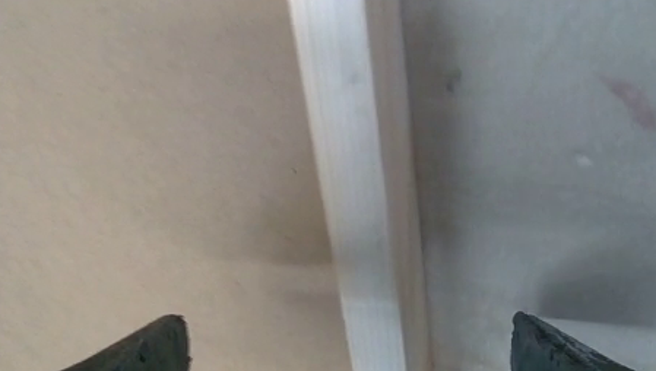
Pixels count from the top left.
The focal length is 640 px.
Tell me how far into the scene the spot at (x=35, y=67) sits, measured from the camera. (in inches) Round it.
7 in
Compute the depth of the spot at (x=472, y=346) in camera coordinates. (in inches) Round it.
7 in
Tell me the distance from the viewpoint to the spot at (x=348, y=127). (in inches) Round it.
5 in
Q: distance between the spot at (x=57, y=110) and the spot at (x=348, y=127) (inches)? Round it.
4 in
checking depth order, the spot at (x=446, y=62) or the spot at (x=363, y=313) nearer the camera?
the spot at (x=446, y=62)
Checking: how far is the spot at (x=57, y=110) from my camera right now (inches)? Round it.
7 in
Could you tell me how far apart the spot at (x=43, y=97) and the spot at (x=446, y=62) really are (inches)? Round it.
4 in
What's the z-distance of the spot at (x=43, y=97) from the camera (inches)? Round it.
7 in
